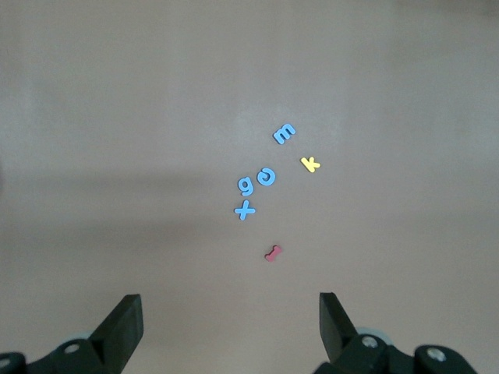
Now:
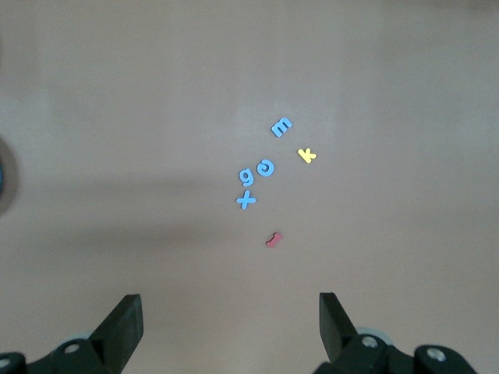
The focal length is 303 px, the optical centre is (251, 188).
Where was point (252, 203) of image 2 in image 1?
[251, 214]
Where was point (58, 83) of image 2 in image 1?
[44, 81]
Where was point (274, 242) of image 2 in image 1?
[274, 255]
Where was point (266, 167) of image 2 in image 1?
[267, 175]
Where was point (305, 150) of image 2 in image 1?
[308, 159]
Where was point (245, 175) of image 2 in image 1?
[245, 184]
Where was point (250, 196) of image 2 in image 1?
[249, 207]
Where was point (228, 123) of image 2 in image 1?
[227, 128]
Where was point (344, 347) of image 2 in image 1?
on the gripper
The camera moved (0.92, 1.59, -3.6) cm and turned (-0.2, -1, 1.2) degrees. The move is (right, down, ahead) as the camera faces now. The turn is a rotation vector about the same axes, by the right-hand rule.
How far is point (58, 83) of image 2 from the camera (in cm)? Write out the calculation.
In image 1: (44, 81)
Lens distortion: small
Corrected for the turn = (44, 81) rotated by (0.2, 1, -1.2) degrees = (49, 85)
Parallax in x = 49 - 58 = -9 px, too small to triangulate
Depth ~ 53.7 cm
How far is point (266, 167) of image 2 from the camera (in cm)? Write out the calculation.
In image 1: (267, 175)
Lens distortion: small
Corrected for the turn = (267, 175) rotated by (0.2, 1, -1.2) degrees = (272, 174)
Parallax in y = 174 - 167 = 7 px, too small to triangulate
Depth ~ 59.1 cm
